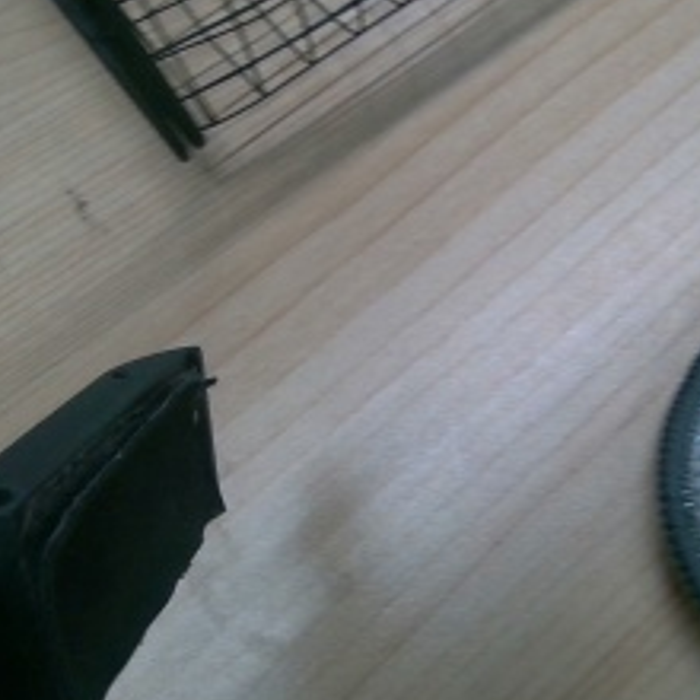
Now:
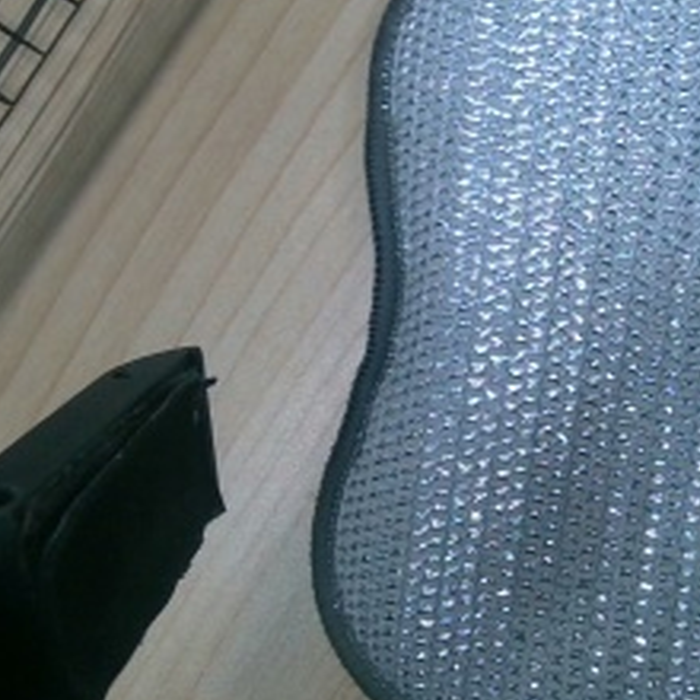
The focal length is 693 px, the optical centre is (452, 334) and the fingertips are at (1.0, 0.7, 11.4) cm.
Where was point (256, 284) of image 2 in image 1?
[631, 184]
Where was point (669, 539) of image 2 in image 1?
out of view
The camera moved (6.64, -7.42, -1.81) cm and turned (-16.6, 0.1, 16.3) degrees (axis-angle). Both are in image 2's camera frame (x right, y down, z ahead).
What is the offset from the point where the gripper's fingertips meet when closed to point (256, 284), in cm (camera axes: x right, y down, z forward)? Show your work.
In image 1: (631, 184)
Lens distortion: small
Without the rotation = (631, 184) rotated by (16.6, -0.1, -16.3) degrees = (566, -97)
Parallax in y = -97 - 284 = -381 px
Pixels from centre = -97 - 334 = -431 px
Depth = (focal length * move down - pixels from centre * move ahead) / parallax = (693 * (-7.42) - (-431) * (-1.81)) / (-381) = (-5142.06 - 780.11) / (-381) = -5922.17 / (-381) = 15.5 cm
Right of the camera = (x - centre x) * depth / focal length = (256 - 452) * 15.5 / 693 = -4.4 cm
Down from the camera = (y - centre y) * depth / focal length = (284 - 334) * 15.5 / 693 = -1.1 cm
From the fingertips = (right, down, depth) - fingertips = (-4.4, -1.1, 15.5) - (1.0, 0.7, 11.4) = (-5.4, -1.8, 4.1) cm
Between the fingers? no
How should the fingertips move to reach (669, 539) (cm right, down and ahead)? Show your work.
In image 1: out of view, so can't triangulate
Depth by eye: about 12.3 cm
Right of the camera = (x - centre x) * depth / focal length = (669 - 452) * 12.3 / 693 = 3.9 cm
Down from the camera = (y - centre y) * depth / focal length = (539 - 334) * 12.3 / 693 = 3.6 cm
From the fingertips = (right, down, depth) - fingertips = (3.9, 3.6, 12.3) - (1.0, 0.7, 11.4) = (2.9, 2.9, 0.9) cm
Between the fingers? no
